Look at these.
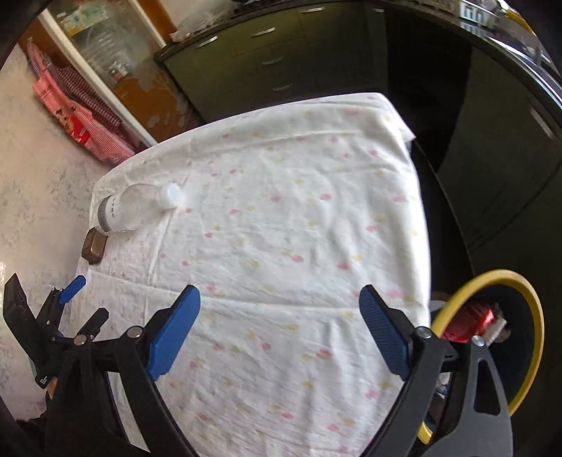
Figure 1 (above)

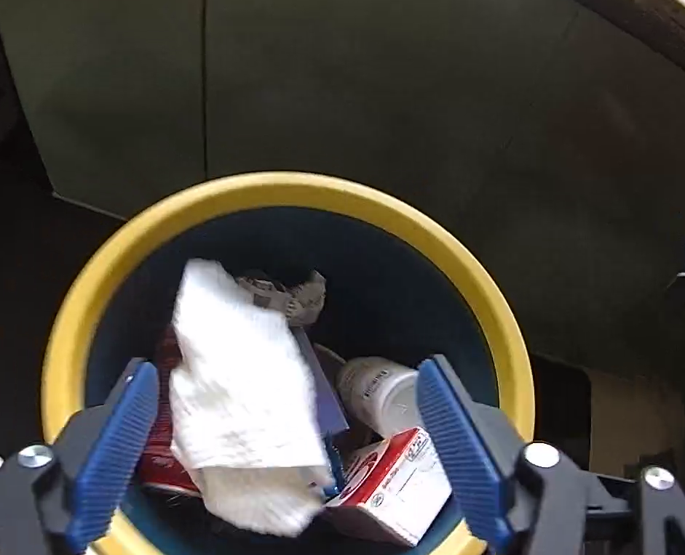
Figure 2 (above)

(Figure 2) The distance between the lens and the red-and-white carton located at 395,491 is 19.7 centimeters.
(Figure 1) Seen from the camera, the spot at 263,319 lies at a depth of 17.3 centimeters.
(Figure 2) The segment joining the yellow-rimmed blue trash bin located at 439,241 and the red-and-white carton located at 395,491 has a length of 13.4 centimeters.
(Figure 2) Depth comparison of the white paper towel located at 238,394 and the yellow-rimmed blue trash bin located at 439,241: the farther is the yellow-rimmed blue trash bin.
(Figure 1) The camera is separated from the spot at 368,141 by 21.0 centimeters.
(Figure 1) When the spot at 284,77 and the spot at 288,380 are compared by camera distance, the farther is the spot at 284,77.
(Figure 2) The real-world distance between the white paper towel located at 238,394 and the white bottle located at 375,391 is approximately 9.3 centimeters.
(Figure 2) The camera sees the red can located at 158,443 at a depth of 20.9 centimeters.
